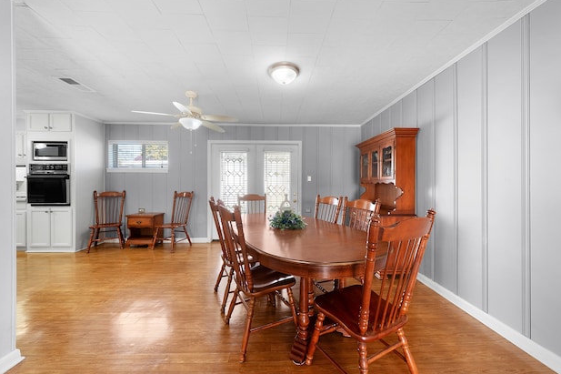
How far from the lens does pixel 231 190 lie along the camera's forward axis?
16.2 feet

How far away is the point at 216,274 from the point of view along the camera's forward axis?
10.4ft

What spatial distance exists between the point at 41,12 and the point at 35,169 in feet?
11.6

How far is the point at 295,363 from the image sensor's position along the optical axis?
159cm

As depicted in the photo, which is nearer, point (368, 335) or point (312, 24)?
point (368, 335)

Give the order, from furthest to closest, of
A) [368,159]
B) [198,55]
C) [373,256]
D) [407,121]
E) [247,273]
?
[368,159], [407,121], [198,55], [247,273], [373,256]

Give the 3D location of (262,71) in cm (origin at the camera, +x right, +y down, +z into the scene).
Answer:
(-20, -129, 267)

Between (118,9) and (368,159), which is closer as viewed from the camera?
(118,9)

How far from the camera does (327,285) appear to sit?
287 centimetres

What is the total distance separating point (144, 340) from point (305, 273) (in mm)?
1485

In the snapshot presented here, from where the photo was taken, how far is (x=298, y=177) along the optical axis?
16.3ft

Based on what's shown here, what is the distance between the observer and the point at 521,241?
178 cm

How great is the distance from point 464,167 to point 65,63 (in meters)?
4.24

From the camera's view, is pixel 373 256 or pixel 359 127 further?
pixel 359 127

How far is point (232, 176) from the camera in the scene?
495 cm

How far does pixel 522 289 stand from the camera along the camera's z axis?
1.77 metres

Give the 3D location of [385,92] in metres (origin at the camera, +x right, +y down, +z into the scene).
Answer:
(1.45, -1.30, 3.29)

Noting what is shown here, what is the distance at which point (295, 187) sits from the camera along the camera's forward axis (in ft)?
16.4

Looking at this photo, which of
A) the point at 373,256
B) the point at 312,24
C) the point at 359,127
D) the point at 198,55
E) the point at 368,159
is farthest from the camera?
the point at 359,127

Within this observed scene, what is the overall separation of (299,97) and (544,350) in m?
3.41

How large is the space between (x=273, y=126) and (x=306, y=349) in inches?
163

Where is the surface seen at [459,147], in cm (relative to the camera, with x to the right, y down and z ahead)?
(179, -39, 239)

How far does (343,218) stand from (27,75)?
13.3 feet
